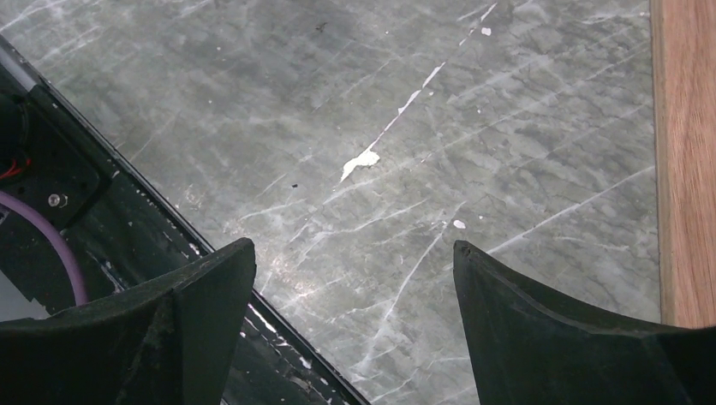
- the spot at [566, 252] distance from lens: 24 cm
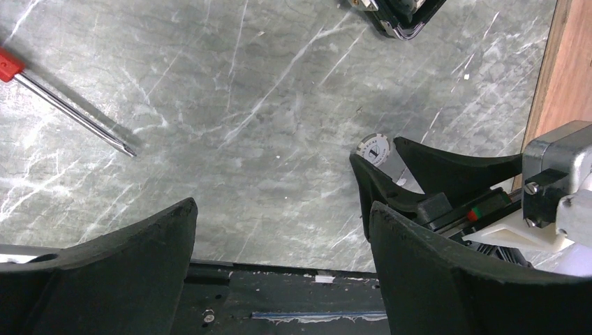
- the spot at [461, 250] distance from lens: 9 cm
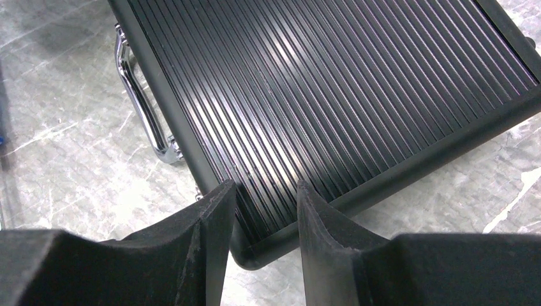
- the spot at [267, 178] distance from lens: 16 cm
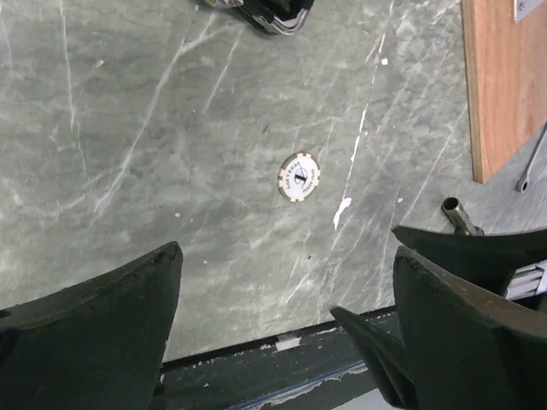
- the spot at [39, 180] distance from lens: 20 cm
